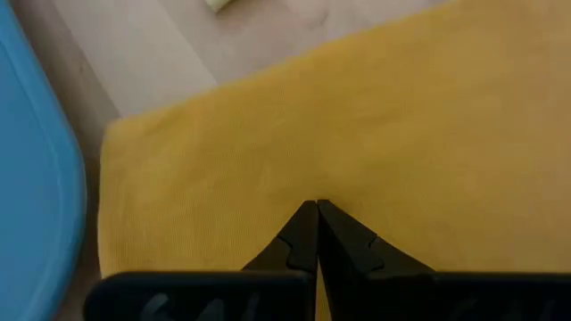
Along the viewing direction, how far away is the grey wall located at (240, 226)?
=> Grey wall not visible
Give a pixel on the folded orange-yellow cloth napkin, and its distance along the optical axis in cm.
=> (357, 143), 11.3 cm
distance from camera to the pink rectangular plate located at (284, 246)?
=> Not in frame
